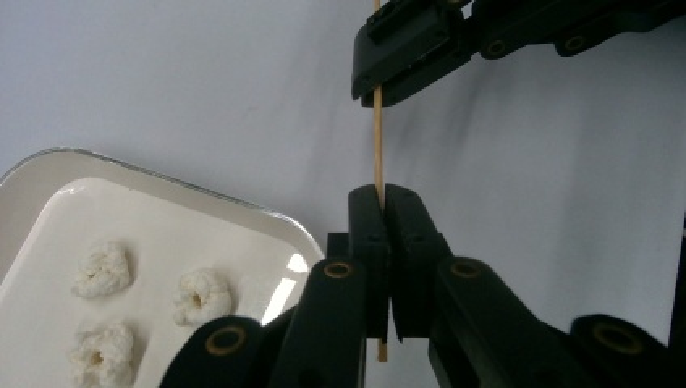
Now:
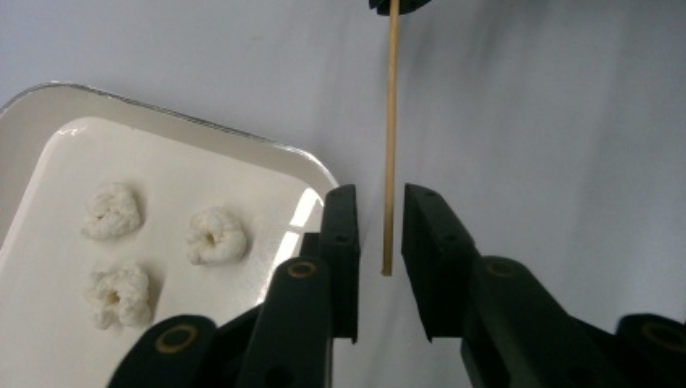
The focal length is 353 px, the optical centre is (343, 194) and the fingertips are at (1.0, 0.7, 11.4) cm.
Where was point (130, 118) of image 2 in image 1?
[129, 181]
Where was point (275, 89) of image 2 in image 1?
[266, 157]
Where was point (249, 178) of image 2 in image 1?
[238, 240]
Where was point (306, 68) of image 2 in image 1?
[296, 138]
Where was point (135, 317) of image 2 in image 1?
[116, 380]
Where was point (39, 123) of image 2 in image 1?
[42, 184]
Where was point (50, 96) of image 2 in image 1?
[56, 159]
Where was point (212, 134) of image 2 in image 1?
[205, 200]
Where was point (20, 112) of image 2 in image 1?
[25, 174]
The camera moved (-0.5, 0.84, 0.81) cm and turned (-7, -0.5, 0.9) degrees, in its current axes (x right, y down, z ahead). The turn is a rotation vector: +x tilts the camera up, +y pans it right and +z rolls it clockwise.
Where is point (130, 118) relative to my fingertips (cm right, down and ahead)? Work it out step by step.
Match in image 1: (129, 181)
Lens distortion: small
With the camera's turn undone = (129, 181) rotated by (7, 0.5, -0.9) degrees = (130, 141)
Parallax in y = 141 - 118 = 23 px
Pixels from centre = 141 - 194 = -53 px
Depth = (focal length * move down - pixels from centre * move ahead) / parallax = (353 * 0.84 - (-53) * 0.81) / 23 = (296.52 - (-42.93)) / 23 = 339.45 / 23 = 14.8 cm
Right of the camera = (x - centre x) * depth / focal length = (130 - 343) * 14.8 / 353 = -8.9 cm
Down from the camera = (y - centre y) * depth / focal length = (118 - 194) * 14.8 / 353 = -3.2 cm
From the fingertips = (right, down, depth) - fingertips = (-8.9, -3.2, 14.8) - (1.0, 0.7, 11.4) = (-9.9, -3.9, 3.4) cm
Between the fingers? no
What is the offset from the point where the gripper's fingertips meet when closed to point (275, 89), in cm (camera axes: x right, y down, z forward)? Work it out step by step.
Match in image 1: (266, 157)
Lens distortion: small
With the camera's turn undone = (266, 157) rotated by (7, 0.5, -0.9) degrees = (267, 114)
Parallax in y = 114 - 89 = 25 px
Pixels from centre = 114 - 194 = -80 px
Depth = (focal length * move down - pixels from centre * move ahead) / parallax = (353 * 0.84 - (-80) * 0.81) / 25 = (296.52 - (-64.8)) / 25 = 361.32 / 25 = 14.5 cm
Right of the camera = (x - centre x) * depth / focal length = (275 - 343) * 14.5 / 353 = -2.8 cm
Down from the camera = (y - centre y) * depth / focal length = (89 - 194) * 14.5 / 353 = -4.3 cm
From the fingertips = (right, down, depth) - fingertips = (-2.8, -4.3, 14.5) - (1.0, 0.7, 11.4) = (-3.8, -5.0, 3.1) cm
Between the fingers? no
